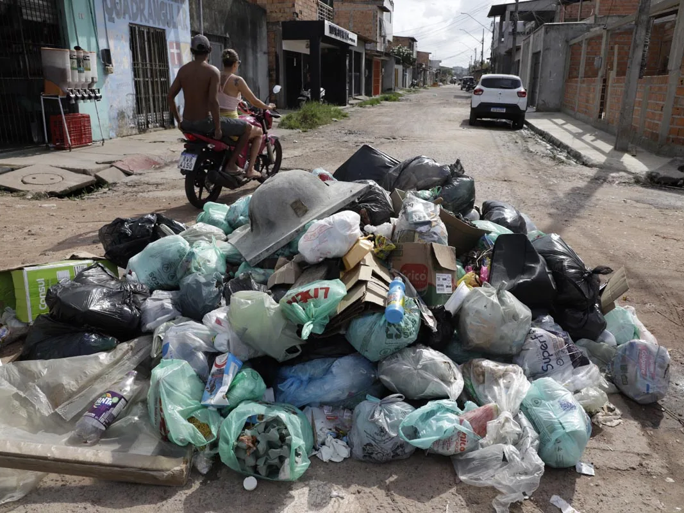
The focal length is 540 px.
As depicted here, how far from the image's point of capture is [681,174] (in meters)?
8.25

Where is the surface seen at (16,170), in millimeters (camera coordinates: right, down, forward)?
(-4415, -1171, 7169)

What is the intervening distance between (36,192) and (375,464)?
6164 millimetres

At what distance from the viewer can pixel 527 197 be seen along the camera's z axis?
679cm

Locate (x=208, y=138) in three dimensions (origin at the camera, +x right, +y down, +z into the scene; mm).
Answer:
(-1441, -1277, 5754)

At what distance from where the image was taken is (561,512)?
6.72ft

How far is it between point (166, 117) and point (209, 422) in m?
12.0

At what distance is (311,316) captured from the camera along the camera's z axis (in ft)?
8.17

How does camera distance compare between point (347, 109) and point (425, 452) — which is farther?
point (347, 109)

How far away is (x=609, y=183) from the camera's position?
798cm

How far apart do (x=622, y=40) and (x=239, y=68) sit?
1162 centimetres

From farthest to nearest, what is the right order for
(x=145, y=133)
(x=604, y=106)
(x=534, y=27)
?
(x=534, y=27), (x=604, y=106), (x=145, y=133)

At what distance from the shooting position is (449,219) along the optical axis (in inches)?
147

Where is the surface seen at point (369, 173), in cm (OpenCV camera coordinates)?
(26, -78, 506)

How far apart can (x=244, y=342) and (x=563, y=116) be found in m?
19.2

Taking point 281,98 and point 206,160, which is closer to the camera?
point 206,160

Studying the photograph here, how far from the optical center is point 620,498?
2.12m

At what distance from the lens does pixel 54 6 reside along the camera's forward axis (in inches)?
364

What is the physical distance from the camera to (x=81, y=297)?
2.85m

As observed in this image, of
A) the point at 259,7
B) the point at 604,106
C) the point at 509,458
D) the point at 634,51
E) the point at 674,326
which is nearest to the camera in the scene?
the point at 509,458

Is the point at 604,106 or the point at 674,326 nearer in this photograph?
the point at 674,326

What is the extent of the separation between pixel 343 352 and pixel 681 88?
9.55 meters

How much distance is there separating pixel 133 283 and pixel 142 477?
57.5 inches
